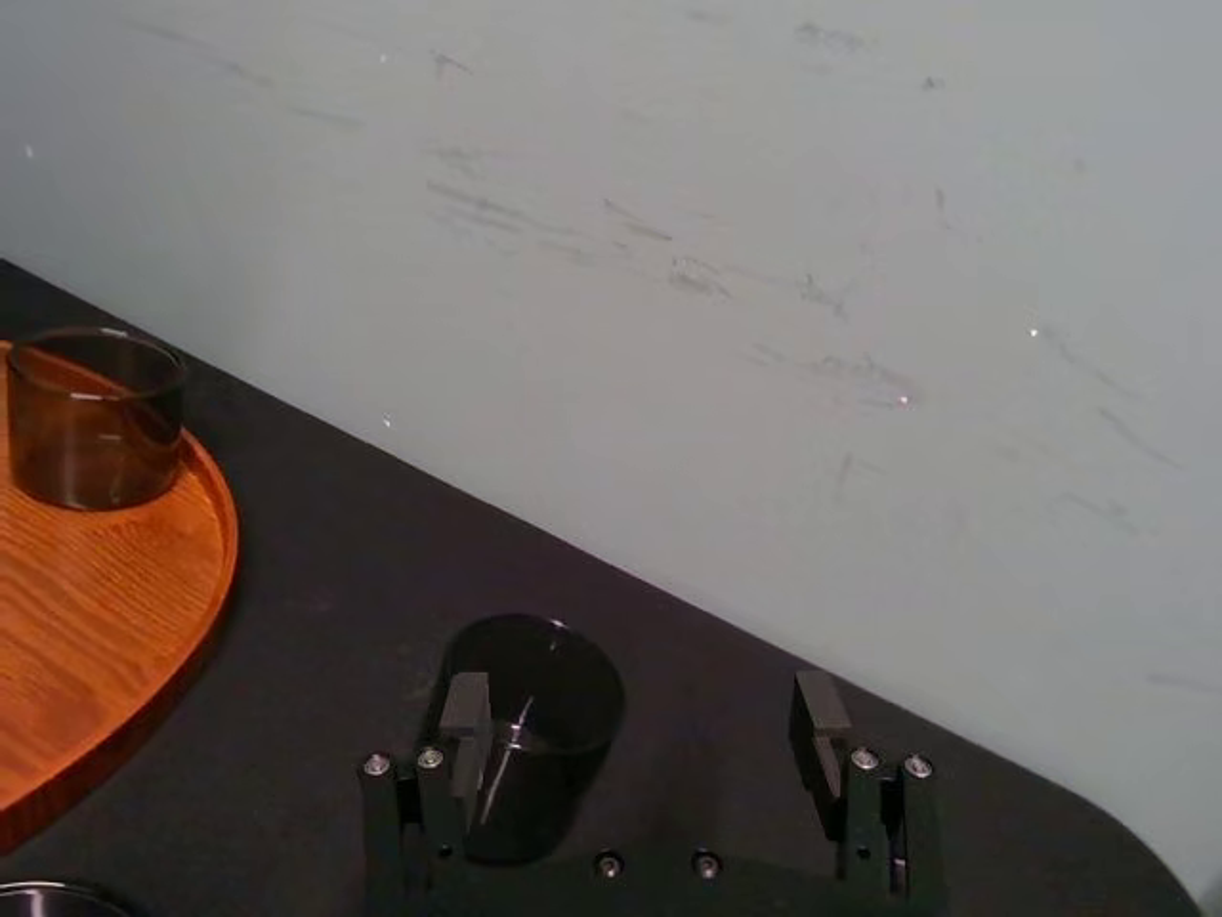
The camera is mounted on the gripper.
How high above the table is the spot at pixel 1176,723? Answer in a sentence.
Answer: It's 0.055 m up.
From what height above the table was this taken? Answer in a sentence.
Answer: It's 0.240 m up.
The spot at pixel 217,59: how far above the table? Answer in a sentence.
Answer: It's 0.175 m up.
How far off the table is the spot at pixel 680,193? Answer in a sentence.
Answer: Its height is 0.202 m.
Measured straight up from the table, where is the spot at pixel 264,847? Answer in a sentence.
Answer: Its height is 0.000 m.
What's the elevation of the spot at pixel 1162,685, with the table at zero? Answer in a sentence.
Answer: It's 0.071 m up.
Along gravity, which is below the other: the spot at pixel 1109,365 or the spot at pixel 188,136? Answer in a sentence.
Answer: It's the spot at pixel 188,136.
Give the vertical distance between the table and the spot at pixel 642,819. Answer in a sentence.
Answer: It's 0.000 m up.
